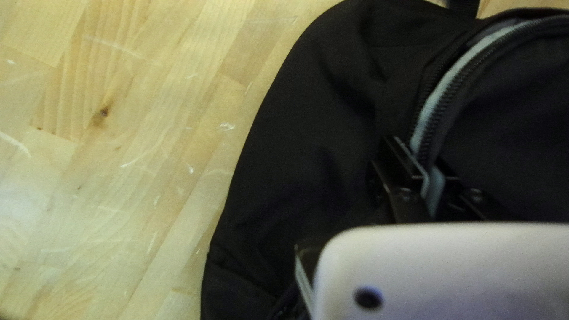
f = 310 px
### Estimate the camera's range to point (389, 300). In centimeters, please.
I'd say 6.7 cm.

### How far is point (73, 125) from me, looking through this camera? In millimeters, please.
That's 204 mm.

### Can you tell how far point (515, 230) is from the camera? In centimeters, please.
8.7 cm.

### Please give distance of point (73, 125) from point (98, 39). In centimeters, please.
Around 5.8 cm.

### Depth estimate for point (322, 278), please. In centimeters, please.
About 7.9 cm from the camera.

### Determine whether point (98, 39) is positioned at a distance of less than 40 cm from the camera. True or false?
True

